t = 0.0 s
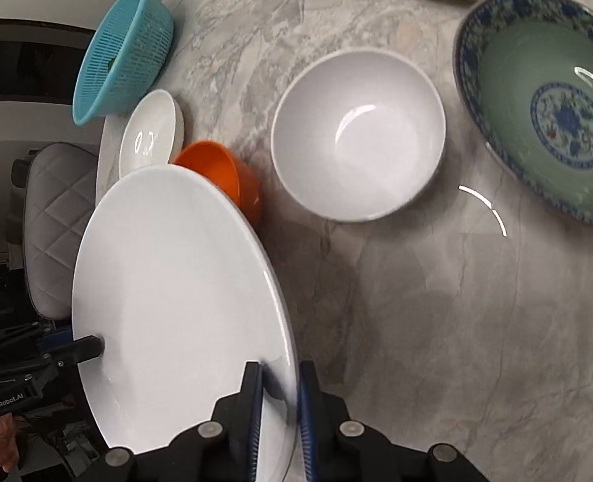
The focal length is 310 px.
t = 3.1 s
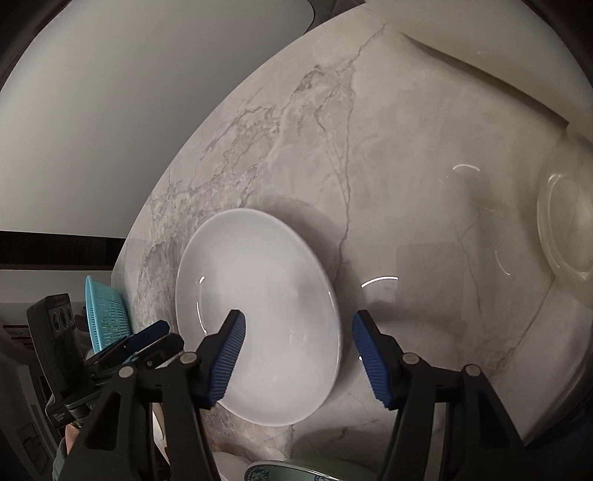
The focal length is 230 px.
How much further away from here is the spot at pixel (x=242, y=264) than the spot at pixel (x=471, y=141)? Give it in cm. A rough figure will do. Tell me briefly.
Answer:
Looks like 9 centimeters.
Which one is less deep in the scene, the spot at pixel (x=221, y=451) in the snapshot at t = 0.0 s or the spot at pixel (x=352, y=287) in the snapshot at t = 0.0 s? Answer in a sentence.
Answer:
The spot at pixel (x=221, y=451) in the snapshot at t = 0.0 s is in front.
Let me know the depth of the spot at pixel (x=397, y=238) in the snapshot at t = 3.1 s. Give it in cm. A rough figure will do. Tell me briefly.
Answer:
13 centimeters, roughly.
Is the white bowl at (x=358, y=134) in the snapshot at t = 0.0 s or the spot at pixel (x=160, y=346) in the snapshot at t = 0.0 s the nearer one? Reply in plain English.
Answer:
Looks like the spot at pixel (x=160, y=346) in the snapshot at t = 0.0 s.
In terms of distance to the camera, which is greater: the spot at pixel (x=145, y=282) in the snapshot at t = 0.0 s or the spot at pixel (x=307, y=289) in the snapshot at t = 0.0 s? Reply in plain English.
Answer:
Probably the spot at pixel (x=307, y=289) in the snapshot at t = 0.0 s.
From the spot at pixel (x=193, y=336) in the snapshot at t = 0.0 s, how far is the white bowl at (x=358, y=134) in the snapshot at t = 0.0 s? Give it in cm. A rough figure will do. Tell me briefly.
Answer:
About 16 centimeters.
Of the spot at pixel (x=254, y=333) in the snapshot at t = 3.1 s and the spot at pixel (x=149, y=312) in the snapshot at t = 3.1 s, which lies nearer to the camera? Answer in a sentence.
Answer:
The nearer one is the spot at pixel (x=254, y=333) in the snapshot at t = 3.1 s.
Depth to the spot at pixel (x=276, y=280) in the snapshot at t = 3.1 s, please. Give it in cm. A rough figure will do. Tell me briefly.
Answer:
17 centimeters from the camera.
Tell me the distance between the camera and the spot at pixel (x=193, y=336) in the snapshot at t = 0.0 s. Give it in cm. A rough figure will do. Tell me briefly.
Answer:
Around 15 centimeters.
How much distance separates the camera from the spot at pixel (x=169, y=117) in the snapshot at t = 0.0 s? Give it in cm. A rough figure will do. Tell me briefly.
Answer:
Approximately 32 centimeters.
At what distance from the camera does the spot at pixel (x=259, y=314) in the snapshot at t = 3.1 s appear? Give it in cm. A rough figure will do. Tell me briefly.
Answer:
That's 18 centimeters.
